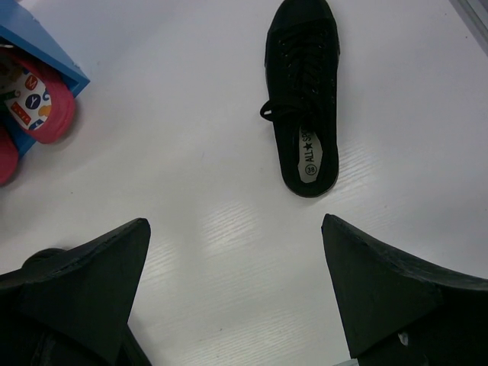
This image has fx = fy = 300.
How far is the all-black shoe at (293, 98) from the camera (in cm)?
35.1
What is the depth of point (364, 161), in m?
0.351
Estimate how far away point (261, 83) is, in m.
0.394
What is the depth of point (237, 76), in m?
0.403
